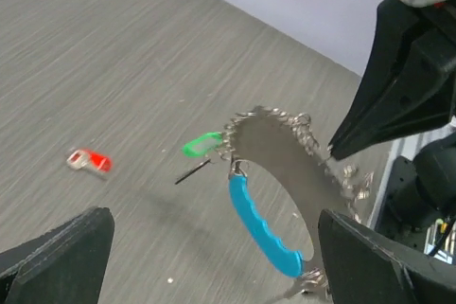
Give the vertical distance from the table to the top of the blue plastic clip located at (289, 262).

Approximately 120 mm

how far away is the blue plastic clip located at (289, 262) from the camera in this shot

Approximately 326 mm

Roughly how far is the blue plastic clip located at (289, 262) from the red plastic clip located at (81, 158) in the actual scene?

Approximately 278 mm

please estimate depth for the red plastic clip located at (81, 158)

Approximately 450 mm

